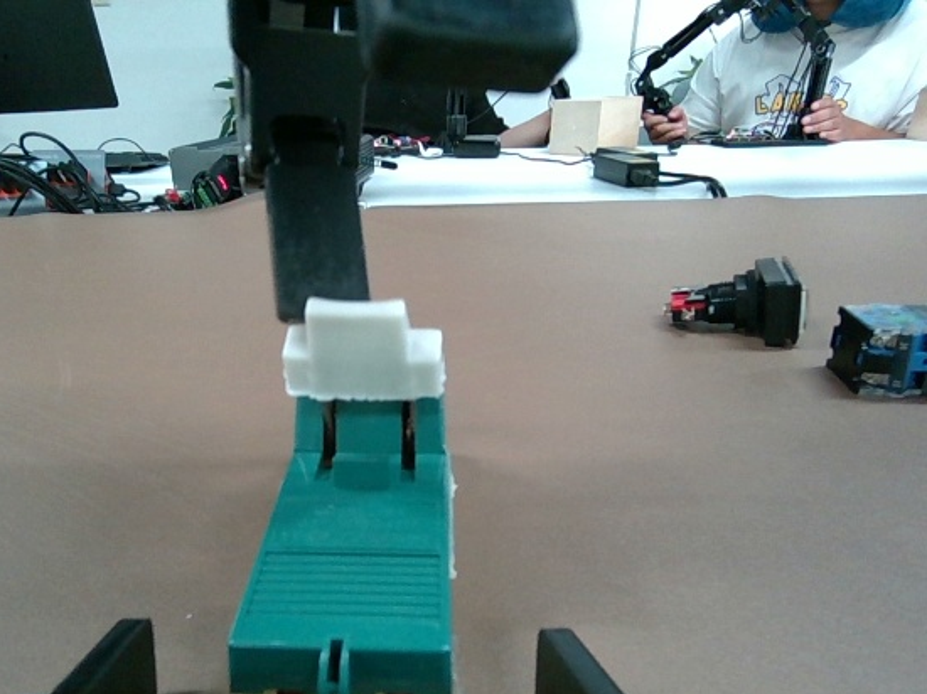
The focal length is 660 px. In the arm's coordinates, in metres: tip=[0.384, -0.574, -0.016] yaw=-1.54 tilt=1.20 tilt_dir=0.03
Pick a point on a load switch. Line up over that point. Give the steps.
Load switch: pixel (348, 590)
Going straight down, the gripper lands at: (351, 658)
Gap right in the picture ~ 0.002 m
Gap up in the picture ~ -0.015 m (measured parallel to the ground, though from here the point appears above the landing spot)
Picture right, in the arm's axes = (cos(yaw), sin(yaw)) = (cos(-1.54), sin(-1.54)) = (0.031, -1.000)
Picture up, in the arm's axes = (-sin(yaw), cos(yaw)) = (1.000, 0.031)
Move = gap right * picture right + gap up * picture up = 0.002 * (0.031, -1.000) + (-0.015) * (1.000, 0.031) = (-0.015, -0.002) m
New position = tip + move = (0.384, -0.574) + (-0.015, -0.002) = (0.369, -0.576) m
Distance to move = sqrt((-0.015)**2 + (-0.002)**2) = 0.015 m
Lined up to begin with (within 0.02 m)? 0.015 < 0.02, so yes
